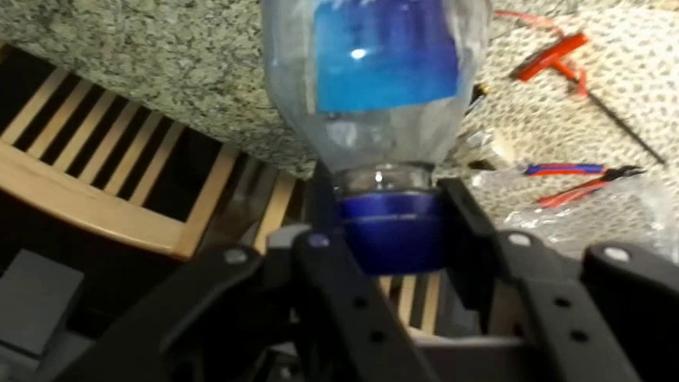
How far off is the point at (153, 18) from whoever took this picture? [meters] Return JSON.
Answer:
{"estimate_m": 0.660}
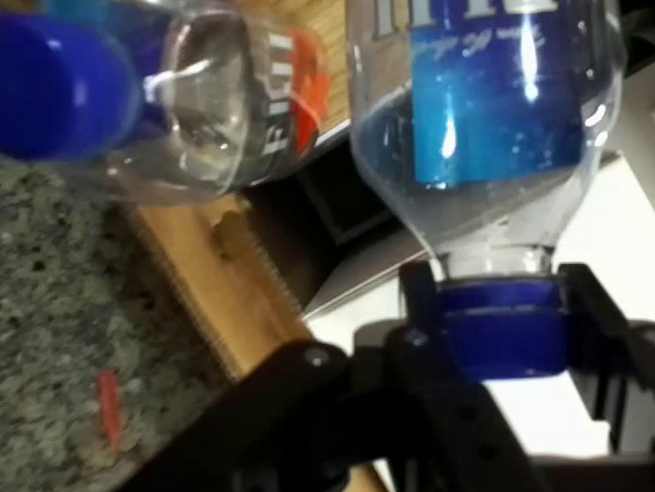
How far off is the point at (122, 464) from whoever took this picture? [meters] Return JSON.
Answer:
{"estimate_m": 0.417}
